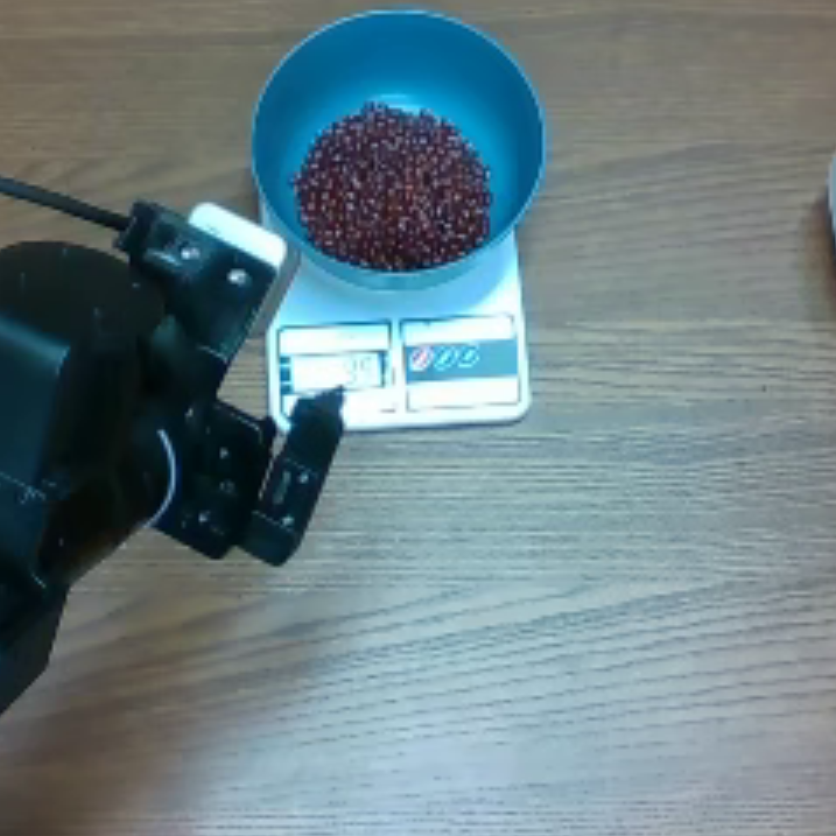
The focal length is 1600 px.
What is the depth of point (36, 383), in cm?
47.9
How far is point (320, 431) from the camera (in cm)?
62.2
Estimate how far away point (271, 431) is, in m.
0.606
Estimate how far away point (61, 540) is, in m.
0.531
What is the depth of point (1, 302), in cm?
48.2
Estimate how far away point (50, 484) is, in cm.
49.5
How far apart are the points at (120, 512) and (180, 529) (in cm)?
6.8
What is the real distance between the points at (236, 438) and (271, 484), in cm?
3.4
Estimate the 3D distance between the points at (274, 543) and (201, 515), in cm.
3.4
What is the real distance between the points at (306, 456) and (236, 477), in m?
0.032
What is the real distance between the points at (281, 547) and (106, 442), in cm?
13.8
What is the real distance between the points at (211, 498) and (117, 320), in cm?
14.1
